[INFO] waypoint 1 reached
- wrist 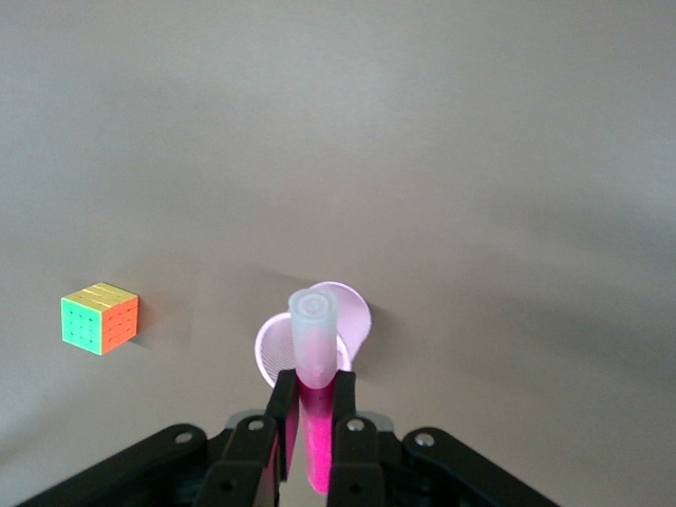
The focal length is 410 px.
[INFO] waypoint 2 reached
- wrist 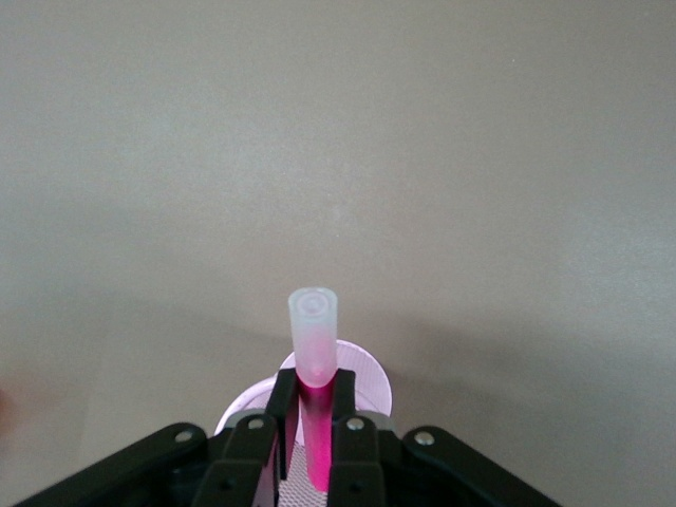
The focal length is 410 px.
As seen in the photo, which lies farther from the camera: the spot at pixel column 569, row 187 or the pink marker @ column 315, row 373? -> The spot at pixel column 569, row 187.
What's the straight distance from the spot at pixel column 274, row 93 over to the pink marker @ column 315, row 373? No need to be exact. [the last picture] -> Around 21 cm.
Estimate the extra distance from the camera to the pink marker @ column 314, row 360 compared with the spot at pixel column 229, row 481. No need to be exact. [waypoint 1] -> The pink marker @ column 314, row 360 is farther by 6 cm.
